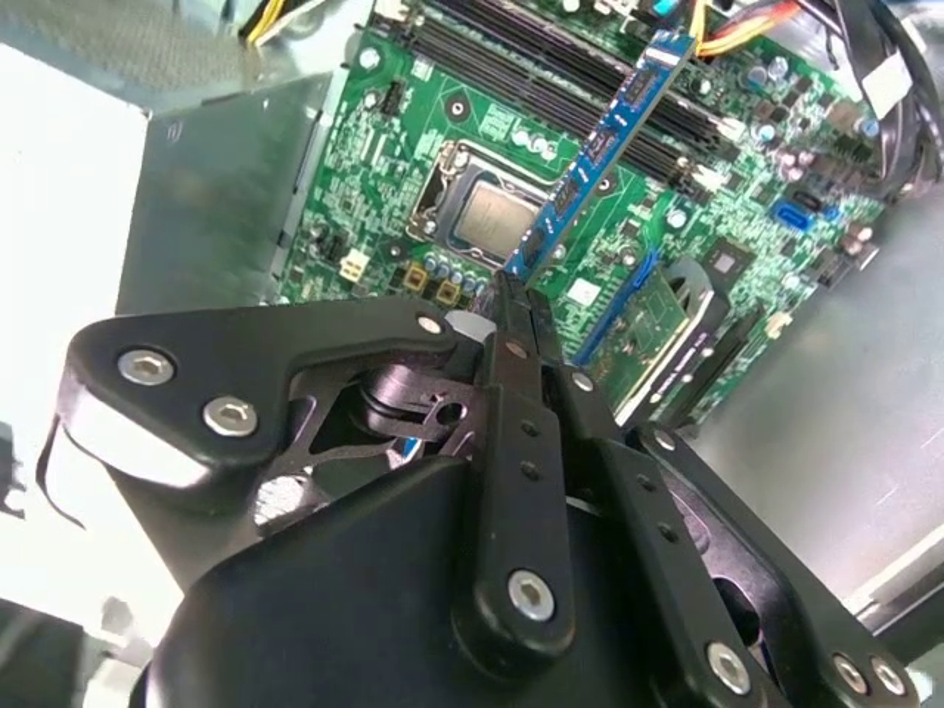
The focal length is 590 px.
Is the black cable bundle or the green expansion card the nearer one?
the black cable bundle

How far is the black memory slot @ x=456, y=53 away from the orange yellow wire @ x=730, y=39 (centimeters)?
approx. 10.8 cm

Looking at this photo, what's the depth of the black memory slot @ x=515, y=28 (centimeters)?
approx. 23.9 cm

